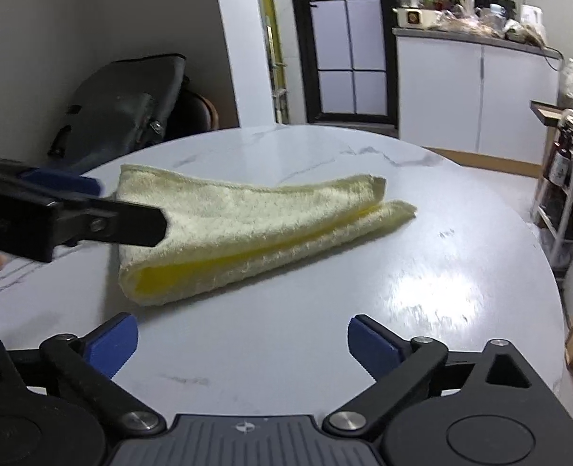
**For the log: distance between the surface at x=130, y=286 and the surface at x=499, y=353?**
about 204 millimetres

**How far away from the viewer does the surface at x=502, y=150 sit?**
about 1763 millimetres

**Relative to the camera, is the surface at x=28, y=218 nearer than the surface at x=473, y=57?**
yes

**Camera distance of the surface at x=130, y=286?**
about 208 millimetres

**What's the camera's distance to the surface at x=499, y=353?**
about 79 millimetres

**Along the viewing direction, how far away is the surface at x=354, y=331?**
about 132 millimetres

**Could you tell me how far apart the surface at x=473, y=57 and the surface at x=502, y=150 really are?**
about 567 millimetres

